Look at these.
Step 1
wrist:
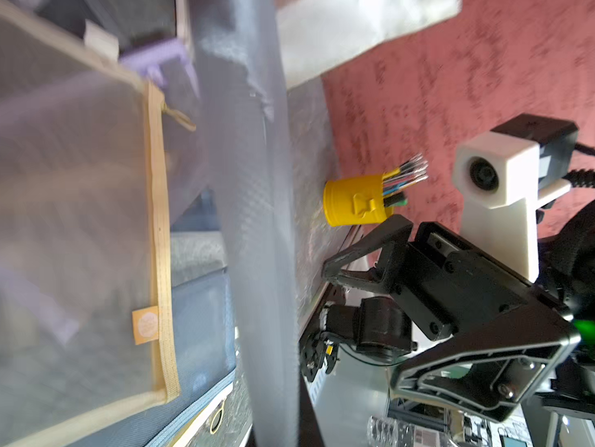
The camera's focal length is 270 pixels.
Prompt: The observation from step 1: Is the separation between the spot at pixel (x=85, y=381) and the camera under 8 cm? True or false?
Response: False

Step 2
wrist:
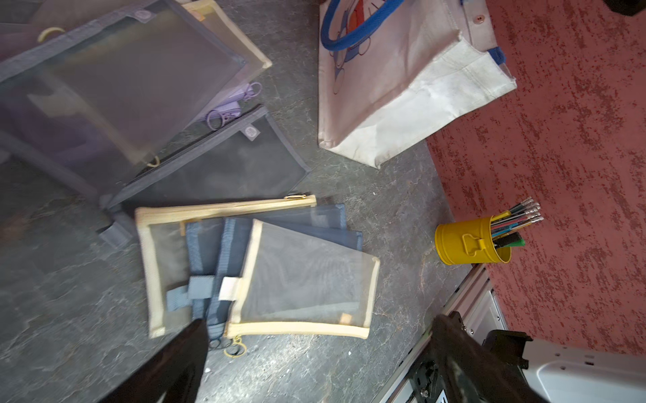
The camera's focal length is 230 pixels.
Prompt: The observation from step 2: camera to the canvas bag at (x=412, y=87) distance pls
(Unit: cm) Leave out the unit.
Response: 27.8

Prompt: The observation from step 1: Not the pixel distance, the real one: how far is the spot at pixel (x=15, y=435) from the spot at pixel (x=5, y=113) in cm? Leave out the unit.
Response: 15.3

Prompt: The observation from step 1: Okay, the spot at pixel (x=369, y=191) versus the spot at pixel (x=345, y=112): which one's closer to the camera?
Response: spot at pixel (x=369, y=191)

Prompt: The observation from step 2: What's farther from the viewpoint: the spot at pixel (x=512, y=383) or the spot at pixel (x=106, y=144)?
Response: spot at pixel (x=106, y=144)

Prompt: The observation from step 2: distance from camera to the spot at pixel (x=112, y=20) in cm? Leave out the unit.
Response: 23.1

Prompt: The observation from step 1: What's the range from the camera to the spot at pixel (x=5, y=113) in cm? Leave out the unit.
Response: 14.2

